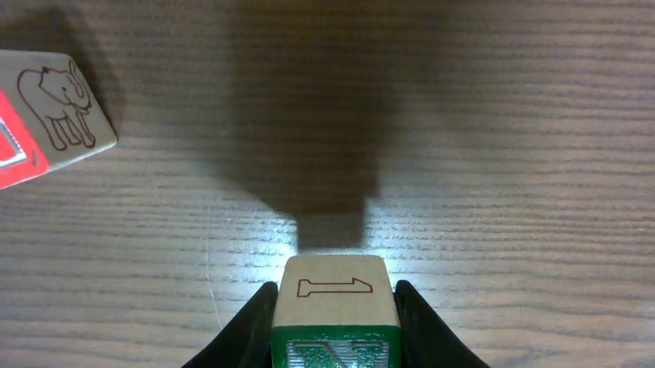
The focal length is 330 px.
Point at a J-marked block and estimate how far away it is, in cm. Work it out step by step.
Position in the image: (335, 318)
Edge pixels: (275, 311), (395, 311)
Size in pixels = 395 − 275 = 120 px
Actual size ≈ 2.8 cm
Depth = focal length × actual size ÷ size in pixels = 330 × 2.8 ÷ 120 = 7.7 cm
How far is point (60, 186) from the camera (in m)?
0.113
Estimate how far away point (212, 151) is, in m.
0.111
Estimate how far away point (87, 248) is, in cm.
12.2
